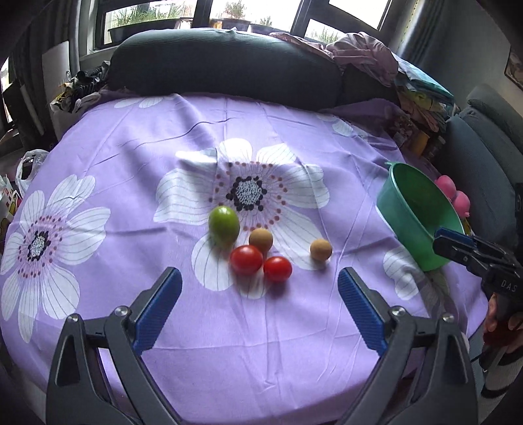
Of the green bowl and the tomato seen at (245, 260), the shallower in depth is the tomato.
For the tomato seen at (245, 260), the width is 33 millimetres.
